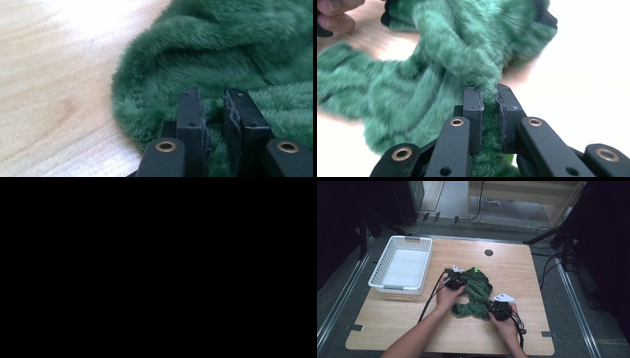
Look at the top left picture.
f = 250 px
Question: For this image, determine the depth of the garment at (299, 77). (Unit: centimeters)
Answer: The camera is 11.1cm from the garment at (299, 77).

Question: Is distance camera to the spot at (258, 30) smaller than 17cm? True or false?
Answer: True

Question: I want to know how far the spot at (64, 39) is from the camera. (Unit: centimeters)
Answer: Roughly 13.6cm from the viewpoint.

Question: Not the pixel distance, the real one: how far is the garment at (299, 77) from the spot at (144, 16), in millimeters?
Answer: About 91mm.

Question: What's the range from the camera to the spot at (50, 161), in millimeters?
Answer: It's roughly 104mm from the lens.

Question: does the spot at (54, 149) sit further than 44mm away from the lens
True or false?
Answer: True

